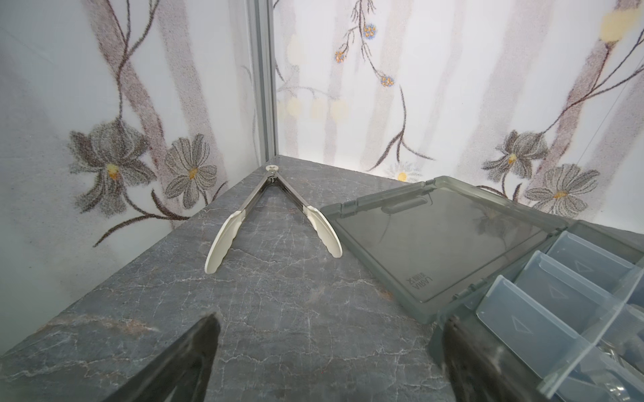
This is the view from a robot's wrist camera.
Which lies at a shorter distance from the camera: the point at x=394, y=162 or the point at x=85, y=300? the point at x=85, y=300
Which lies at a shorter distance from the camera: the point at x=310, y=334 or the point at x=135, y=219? the point at x=310, y=334
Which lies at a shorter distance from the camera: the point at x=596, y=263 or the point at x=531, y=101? the point at x=596, y=263
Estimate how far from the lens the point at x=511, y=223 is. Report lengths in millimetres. around 356 millimeters
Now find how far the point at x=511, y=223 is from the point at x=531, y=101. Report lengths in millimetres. around 202 millimeters
